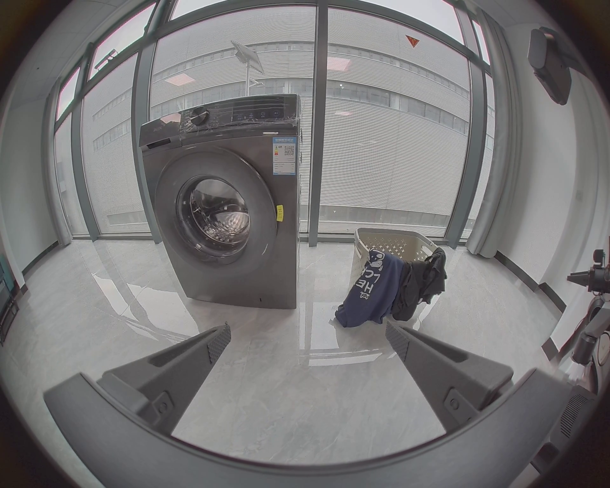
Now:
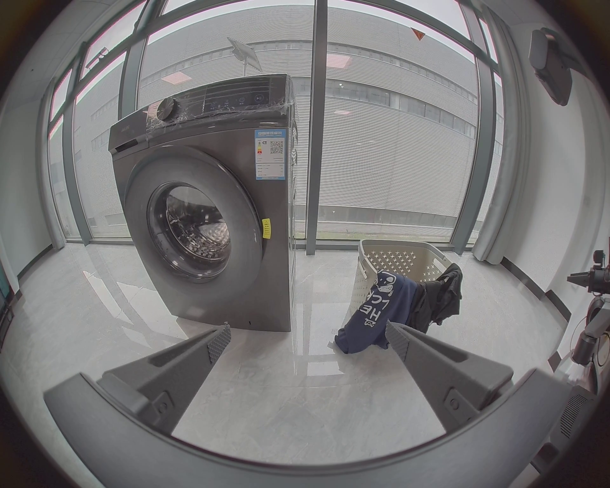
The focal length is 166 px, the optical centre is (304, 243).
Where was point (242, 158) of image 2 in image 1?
[262, 158]
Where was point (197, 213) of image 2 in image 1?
[217, 204]
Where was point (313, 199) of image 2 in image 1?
[315, 198]
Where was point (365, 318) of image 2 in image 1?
[361, 291]
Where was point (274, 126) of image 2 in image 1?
[287, 134]
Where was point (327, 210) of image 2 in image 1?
[328, 210]
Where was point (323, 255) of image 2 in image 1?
[324, 247]
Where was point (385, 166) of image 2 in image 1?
[380, 166]
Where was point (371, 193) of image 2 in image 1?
[368, 190]
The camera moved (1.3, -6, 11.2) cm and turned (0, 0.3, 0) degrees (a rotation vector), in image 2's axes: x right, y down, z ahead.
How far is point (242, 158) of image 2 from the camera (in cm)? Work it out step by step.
Match in image 1: (262, 158)
Lens distortion: too large to triangulate
Depth: about 32.8 cm
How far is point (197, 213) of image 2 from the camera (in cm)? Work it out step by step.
Match in image 1: (217, 204)
Lens distortion: too large to triangulate
Depth: about 43.0 cm
